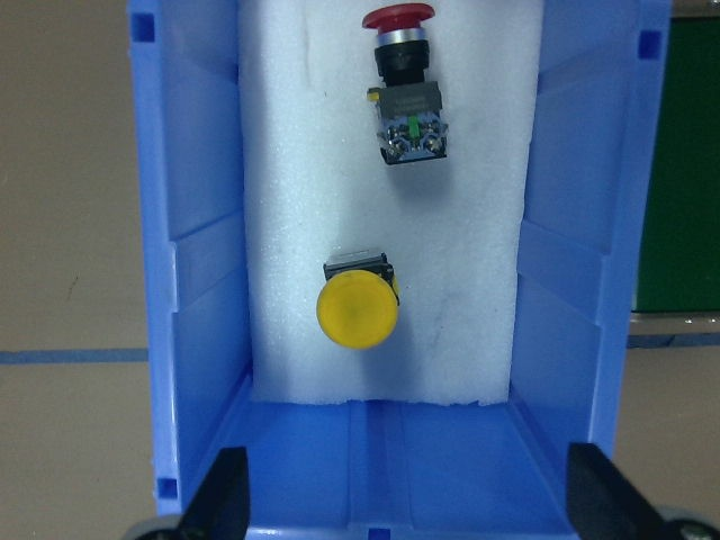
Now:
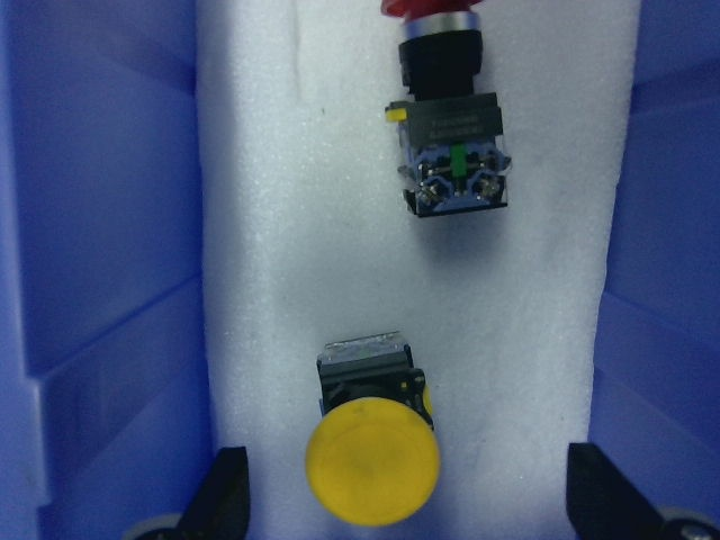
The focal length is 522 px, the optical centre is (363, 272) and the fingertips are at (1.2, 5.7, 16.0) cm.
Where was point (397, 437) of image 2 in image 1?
[371, 292]
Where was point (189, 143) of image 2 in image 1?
[235, 117]
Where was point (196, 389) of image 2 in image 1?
[241, 287]
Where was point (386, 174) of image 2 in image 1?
[369, 138]
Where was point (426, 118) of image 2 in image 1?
[392, 98]
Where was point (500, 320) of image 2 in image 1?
[450, 240]
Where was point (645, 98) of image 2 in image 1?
[546, 82]
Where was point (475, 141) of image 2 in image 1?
[424, 113]
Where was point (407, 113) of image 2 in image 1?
[379, 95]
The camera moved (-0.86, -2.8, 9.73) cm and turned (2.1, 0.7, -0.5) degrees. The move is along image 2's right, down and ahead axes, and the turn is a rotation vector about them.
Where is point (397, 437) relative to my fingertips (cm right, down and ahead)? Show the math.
In image 1: (371, 292)
Lens distortion: small
With the camera's turn undone = (371, 292) rotated by (-2.1, -0.7, 0.5) degrees = (364, 311)
Disparity in y = 311 - 437 = -126 px
Pixels from centre = 311 - 272 = 39 px
Depth = (focal length * move down - pixels from centre * move ahead) / disparity = (522 * (-2.8) - 39 * 9.73) / (-126) = (-1461.6 - 379.47) / (-126) = -1841.07 / (-126) = 14.6 cm
Right of the camera = (x - centre x) * depth / focal length = (397 - 363) * 14.6 / 522 = 1.0 cm
Down from the camera = (y - centre y) * depth / focal length = (437 - 272) * 14.6 / 522 = 4.6 cm
Offset = (right, down, depth) - fingertips = (1.0, 4.6, 14.6) - (1.2, 5.7, 16.0) = (-0.2, -1.1, -1.4) cm
Between the fingers? maybe
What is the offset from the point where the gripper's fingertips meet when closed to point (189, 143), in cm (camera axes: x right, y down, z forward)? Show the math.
In image 1: (235, 117)
Lens distortion: small
With the camera's turn undone = (235, 117) rotated by (-2.1, -0.7, 0.5) degrees = (231, 136)
Disparity in x = 231 - 189 = 42 px
Pixels from centre = 231 - 363 = -132 px
Depth = (focal length * move right - pixels from centre * move ahead) / disparity = (522 * (-0.86) - (-132) * 9.73) / 42 = (-448.92 - (-1284.36)) / 42 = 835.44 / 42 = 19.9 cm
Right of the camera = (x - centre x) * depth / focal length = (189 - 363) * 19.9 / 522 = -6.6 cm
Down from the camera = (y - centre y) * depth / focal length = (143 - 272) * 19.9 / 522 = -4.9 cm
Offset = (right, down, depth) - fingertips = (-6.6, -4.9, 19.9) - (1.2, 5.7, 16.0) = (-7.8, -10.6, 3.9) cm
Between the fingers? no
